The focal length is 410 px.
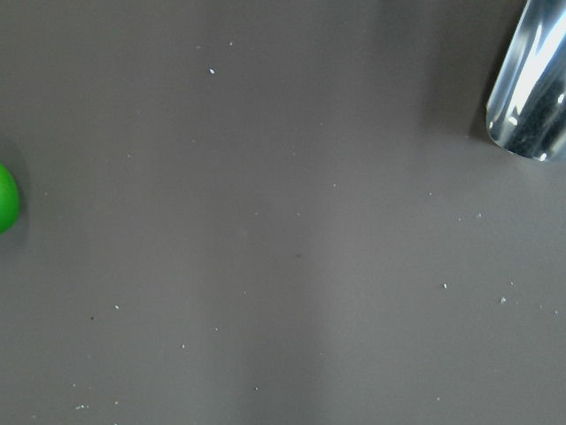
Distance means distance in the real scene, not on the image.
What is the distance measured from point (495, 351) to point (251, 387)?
0.18 metres

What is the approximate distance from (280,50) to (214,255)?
0.16 meters

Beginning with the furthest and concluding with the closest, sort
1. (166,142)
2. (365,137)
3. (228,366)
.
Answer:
1. (228,366)
2. (166,142)
3. (365,137)

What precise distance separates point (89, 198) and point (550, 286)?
0.34 m

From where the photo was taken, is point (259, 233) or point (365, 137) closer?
point (365, 137)

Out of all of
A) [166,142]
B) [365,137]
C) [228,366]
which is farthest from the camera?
[228,366]

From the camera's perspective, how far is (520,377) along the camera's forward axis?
0.29 metres

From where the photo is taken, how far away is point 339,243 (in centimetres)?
29.9

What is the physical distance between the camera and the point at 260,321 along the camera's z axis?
0.32 meters

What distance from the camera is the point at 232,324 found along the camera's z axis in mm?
320

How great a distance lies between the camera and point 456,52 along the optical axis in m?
0.27

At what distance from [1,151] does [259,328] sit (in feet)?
0.82

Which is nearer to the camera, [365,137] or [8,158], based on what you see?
[365,137]

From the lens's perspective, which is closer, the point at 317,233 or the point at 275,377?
the point at 317,233

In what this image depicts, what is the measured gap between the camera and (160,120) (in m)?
0.30

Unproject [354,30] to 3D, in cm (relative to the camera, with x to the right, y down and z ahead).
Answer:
(4.8, -12.3, 27.6)

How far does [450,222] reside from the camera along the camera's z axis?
0.29 m

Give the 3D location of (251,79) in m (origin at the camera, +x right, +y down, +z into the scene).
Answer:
(-0.023, -0.094, 0.290)

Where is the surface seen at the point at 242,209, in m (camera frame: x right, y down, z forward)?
(-0.030, -0.002, 0.305)

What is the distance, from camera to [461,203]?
11.12 inches

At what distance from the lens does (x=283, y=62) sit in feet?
0.94

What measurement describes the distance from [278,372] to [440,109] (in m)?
0.23

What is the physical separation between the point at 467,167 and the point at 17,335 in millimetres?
384
